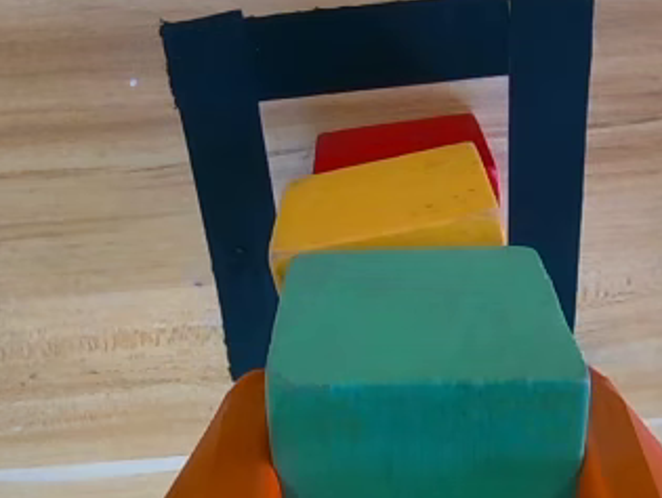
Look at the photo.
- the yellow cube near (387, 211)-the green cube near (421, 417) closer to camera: green cube
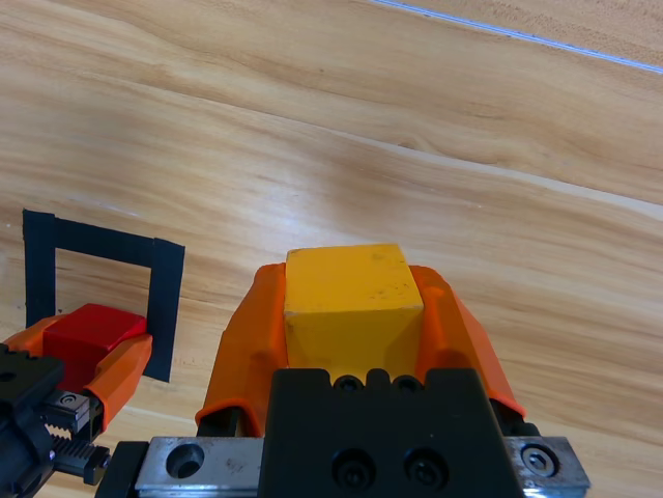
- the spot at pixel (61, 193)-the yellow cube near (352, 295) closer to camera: yellow cube near (352, 295)
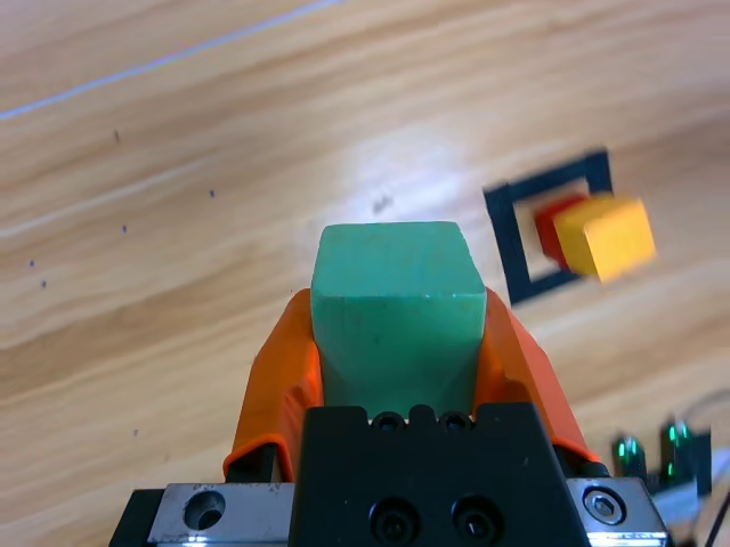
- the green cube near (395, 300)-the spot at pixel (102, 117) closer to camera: green cube near (395, 300)
